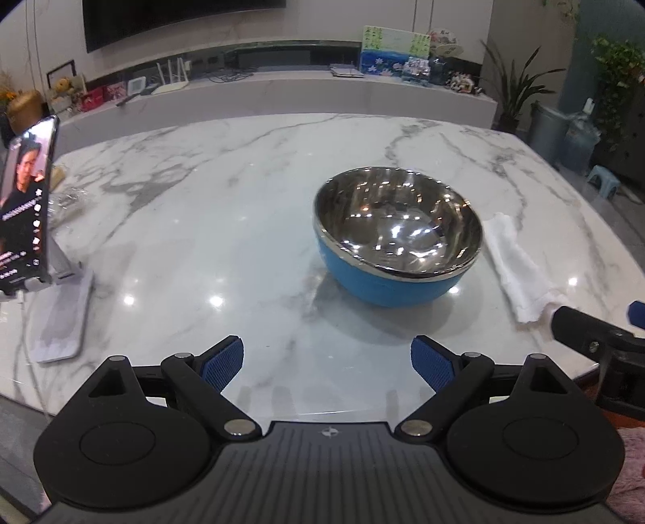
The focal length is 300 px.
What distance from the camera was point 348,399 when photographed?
0.18 meters

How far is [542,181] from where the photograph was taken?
430 millimetres

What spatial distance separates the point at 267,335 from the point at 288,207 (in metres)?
0.16

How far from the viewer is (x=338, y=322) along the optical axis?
224mm

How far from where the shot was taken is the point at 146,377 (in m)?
0.08

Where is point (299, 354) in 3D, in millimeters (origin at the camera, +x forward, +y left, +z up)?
(205, 20, -60)

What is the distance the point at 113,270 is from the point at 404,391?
0.29m

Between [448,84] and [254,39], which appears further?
[448,84]

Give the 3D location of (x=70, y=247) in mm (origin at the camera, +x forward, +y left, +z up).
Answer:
(268, 317, 27)

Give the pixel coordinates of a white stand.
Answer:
(60, 319)

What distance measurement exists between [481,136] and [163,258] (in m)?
0.63

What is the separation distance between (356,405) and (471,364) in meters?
0.11

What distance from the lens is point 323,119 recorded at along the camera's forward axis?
523 mm

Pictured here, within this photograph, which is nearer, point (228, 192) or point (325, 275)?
point (325, 275)

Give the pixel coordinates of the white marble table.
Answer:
(202, 226)

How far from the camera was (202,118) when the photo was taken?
1.27 metres

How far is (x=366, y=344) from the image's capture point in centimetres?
21.2

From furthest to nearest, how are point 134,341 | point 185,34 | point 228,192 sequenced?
point 185,34, point 228,192, point 134,341

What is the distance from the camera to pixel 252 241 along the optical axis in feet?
0.93
